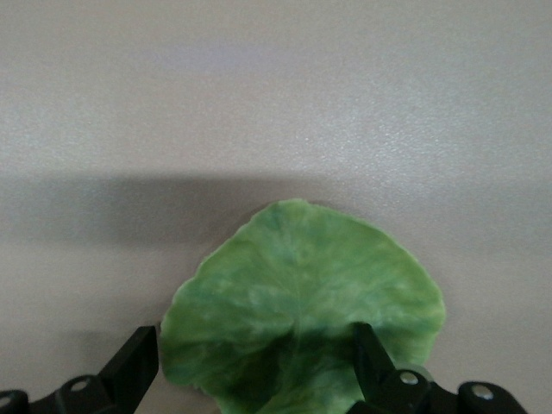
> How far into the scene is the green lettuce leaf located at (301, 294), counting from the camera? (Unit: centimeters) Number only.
13.1
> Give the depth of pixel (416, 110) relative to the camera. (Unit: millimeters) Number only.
134
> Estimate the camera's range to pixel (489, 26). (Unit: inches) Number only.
5.1
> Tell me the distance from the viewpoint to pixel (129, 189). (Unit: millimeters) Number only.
139
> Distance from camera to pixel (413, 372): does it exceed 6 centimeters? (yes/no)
Yes
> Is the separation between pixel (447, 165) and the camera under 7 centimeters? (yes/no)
No
